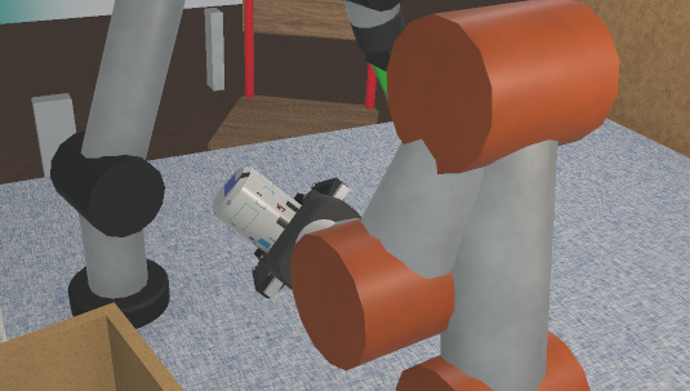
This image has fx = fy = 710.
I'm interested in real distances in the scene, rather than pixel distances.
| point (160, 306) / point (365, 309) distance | 47.1 cm. |
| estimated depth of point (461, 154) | 43.9 cm. |
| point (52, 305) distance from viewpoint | 87.5 cm. |
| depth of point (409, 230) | 47.6 cm. |
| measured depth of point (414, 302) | 48.3 cm. |
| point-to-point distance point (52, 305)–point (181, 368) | 21.0 cm. |
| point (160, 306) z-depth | 86.2 cm. |
